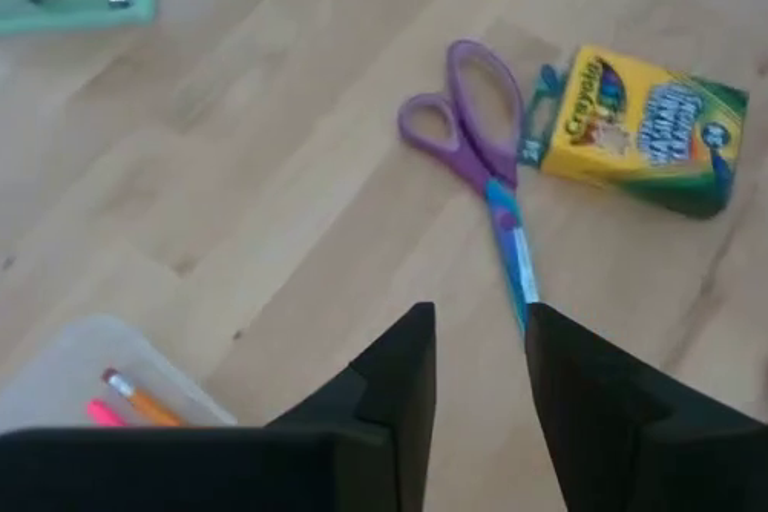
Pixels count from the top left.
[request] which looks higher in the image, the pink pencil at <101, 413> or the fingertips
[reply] the fingertips
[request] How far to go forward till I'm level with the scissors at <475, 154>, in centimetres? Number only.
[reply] 19
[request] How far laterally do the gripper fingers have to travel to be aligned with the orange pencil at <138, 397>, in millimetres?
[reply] 159 left
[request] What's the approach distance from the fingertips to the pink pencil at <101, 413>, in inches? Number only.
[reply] 4
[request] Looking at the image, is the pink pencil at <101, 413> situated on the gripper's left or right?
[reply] left
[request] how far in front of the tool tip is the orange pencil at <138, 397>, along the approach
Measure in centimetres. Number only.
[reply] 11
